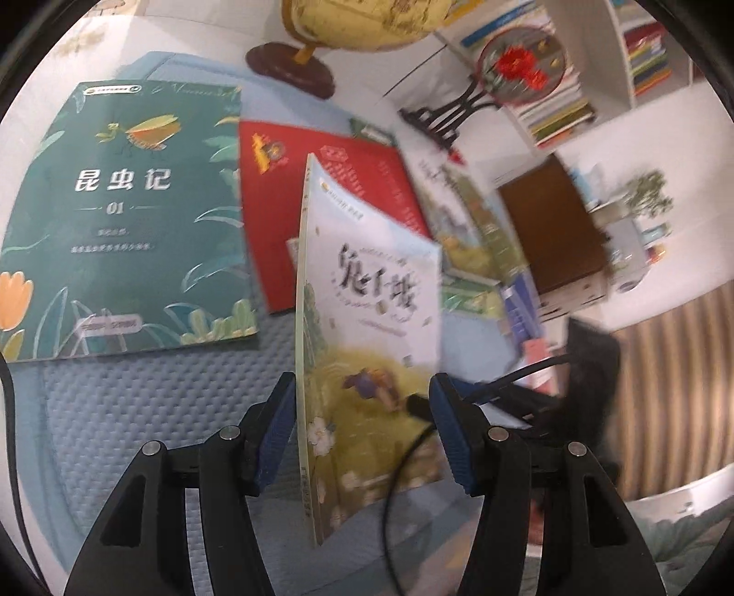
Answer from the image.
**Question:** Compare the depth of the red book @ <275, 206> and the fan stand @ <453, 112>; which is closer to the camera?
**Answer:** The red book

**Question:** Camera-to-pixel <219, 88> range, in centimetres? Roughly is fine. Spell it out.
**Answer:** Seventeen centimetres

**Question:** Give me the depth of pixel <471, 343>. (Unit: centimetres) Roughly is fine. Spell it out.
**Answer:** Thirty centimetres

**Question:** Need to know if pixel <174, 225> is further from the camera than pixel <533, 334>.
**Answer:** No

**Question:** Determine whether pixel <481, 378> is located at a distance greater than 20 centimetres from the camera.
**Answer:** Yes

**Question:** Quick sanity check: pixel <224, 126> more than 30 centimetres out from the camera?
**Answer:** No

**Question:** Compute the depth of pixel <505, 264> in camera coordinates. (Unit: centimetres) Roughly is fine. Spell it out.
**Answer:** Forty-three centimetres

